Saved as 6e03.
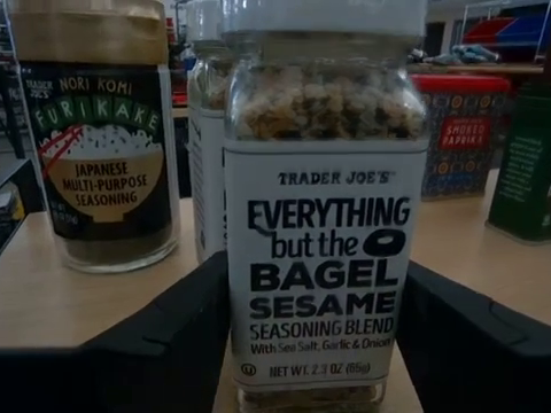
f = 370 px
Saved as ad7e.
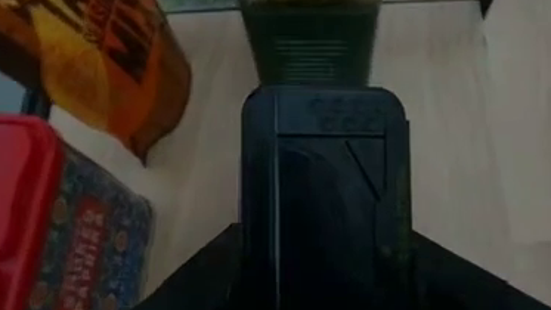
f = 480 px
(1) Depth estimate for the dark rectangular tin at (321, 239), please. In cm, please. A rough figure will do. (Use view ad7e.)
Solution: The depth is 8 cm.
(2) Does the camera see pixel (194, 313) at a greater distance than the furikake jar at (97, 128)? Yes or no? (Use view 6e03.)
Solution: No.
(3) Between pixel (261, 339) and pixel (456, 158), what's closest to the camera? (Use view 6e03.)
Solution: Closer: pixel (261, 339)
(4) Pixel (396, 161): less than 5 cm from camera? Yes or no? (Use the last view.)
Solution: No.
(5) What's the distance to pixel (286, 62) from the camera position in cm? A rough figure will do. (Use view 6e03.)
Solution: 7 cm, roughly.
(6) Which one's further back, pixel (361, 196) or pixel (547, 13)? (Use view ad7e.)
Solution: Pixel (547, 13) is deeper.
